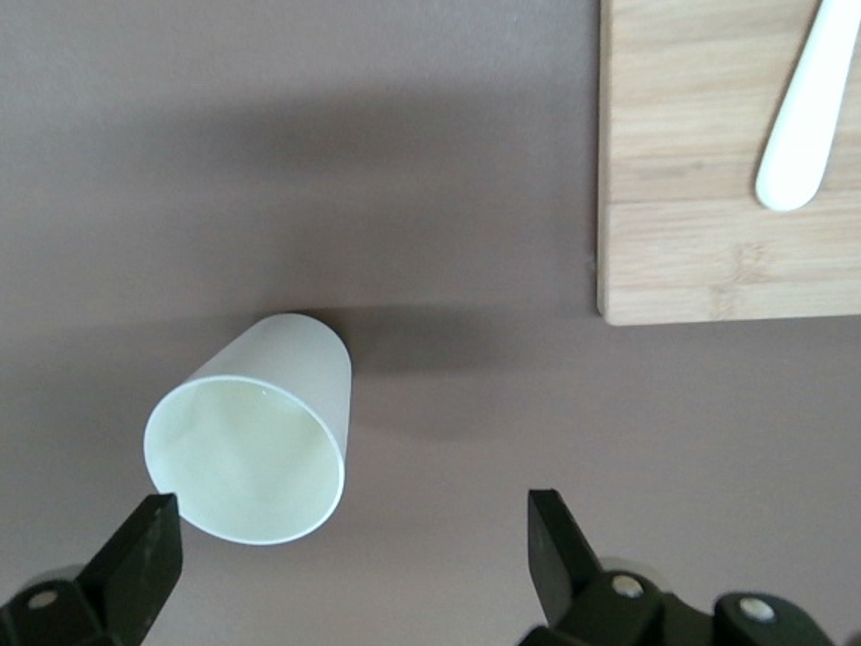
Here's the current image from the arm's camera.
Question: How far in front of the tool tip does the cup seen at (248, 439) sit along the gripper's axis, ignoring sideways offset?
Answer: roughly 10.3 centimeters

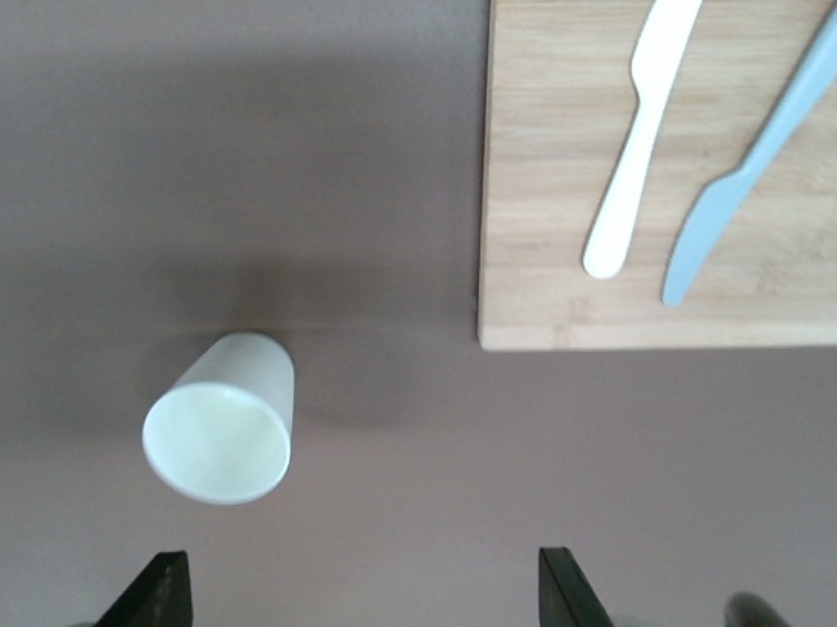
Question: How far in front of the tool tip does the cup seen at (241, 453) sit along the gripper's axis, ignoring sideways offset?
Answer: roughly 18.6 centimeters

